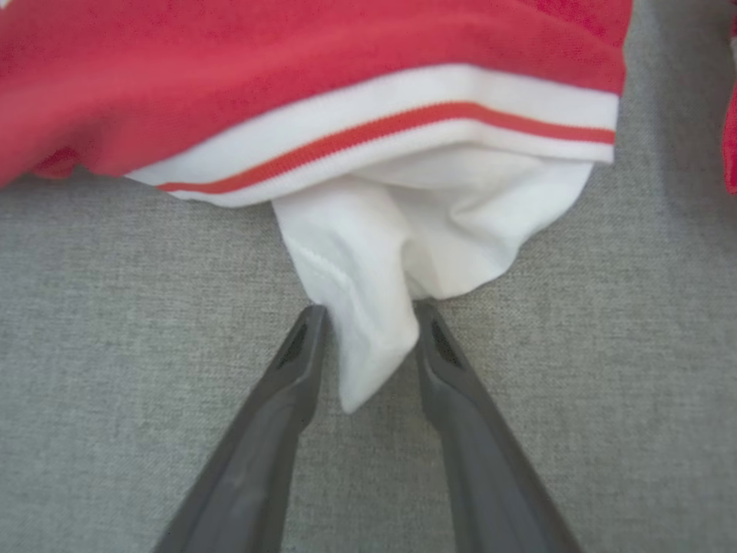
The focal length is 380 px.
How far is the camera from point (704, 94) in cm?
11.5

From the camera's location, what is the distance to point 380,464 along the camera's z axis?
3.62 inches

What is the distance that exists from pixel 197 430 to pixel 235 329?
0.027m

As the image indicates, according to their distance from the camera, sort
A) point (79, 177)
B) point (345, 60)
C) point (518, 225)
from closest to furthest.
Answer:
point (345, 60)
point (518, 225)
point (79, 177)

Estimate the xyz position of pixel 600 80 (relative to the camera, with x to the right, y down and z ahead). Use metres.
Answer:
(0.054, -0.046, 0.085)

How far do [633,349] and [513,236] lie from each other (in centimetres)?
4.3

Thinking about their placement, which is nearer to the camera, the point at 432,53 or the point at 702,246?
the point at 432,53

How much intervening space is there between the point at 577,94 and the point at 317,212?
0.219ft

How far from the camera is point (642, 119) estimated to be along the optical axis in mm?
114

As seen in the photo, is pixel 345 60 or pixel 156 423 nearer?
pixel 345 60

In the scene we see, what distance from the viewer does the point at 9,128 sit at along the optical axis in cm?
9.0

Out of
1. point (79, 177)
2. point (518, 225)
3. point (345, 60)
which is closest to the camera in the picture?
point (345, 60)

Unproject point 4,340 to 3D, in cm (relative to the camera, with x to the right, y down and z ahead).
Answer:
(-10.8, 1.9, 11.1)

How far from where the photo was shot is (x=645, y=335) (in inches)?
3.71

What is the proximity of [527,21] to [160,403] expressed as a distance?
0.417ft

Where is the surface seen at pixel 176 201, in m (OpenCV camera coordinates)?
(-0.060, -0.023, 0.118)

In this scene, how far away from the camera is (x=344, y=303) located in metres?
0.093

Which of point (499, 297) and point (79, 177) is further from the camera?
point (79, 177)

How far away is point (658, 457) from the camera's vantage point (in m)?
0.086

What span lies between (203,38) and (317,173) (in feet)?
0.127

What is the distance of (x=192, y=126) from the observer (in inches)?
3.06

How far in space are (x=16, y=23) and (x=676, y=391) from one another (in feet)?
0.628

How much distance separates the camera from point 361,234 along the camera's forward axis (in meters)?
0.087
